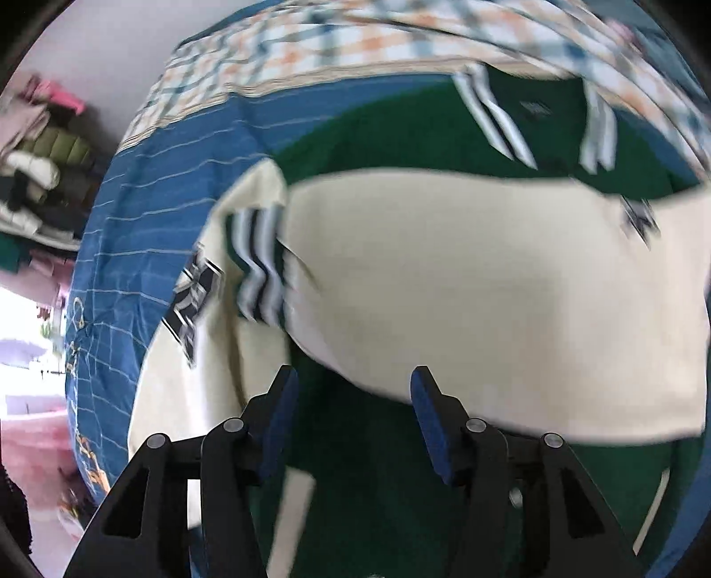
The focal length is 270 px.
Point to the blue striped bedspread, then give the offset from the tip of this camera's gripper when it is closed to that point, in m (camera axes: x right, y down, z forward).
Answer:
(147,187), offset (-0.386, -0.249, 0.244)

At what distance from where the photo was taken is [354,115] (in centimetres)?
24.1

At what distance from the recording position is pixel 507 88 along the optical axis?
206mm

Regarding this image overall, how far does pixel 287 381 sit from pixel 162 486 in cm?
6.0

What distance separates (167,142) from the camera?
387mm

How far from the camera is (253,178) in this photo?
24.5 cm

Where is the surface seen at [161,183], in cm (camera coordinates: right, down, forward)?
(-33.5, -20.5, 35.9)

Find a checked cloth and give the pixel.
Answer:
(311,49)

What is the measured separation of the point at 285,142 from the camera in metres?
0.292

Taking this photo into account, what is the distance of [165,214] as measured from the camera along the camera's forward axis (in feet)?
1.097

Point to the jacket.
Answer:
[467, 311]

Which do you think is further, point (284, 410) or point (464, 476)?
point (284, 410)

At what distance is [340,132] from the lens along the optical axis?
24.1cm

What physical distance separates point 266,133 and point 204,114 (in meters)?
0.210

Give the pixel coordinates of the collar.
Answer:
(536, 109)

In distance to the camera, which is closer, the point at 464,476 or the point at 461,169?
the point at 464,476

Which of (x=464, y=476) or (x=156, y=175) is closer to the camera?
(x=464, y=476)

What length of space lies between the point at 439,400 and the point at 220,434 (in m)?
0.072

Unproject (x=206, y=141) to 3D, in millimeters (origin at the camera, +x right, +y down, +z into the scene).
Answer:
(-238, -260, 343)

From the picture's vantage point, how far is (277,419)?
0.082 metres

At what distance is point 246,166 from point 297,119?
0.300 feet
